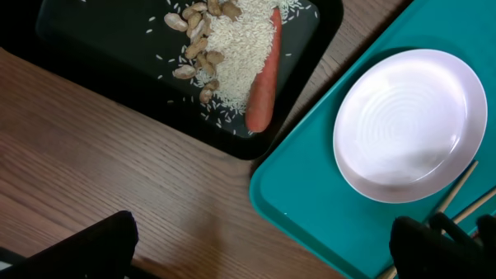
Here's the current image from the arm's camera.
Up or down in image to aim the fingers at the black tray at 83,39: up
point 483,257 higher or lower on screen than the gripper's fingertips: lower
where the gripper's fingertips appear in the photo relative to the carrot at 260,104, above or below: below
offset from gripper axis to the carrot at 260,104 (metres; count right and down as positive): (-0.003, 0.026)
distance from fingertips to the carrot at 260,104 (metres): 0.194
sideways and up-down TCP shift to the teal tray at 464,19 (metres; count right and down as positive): (0.224, -0.054)
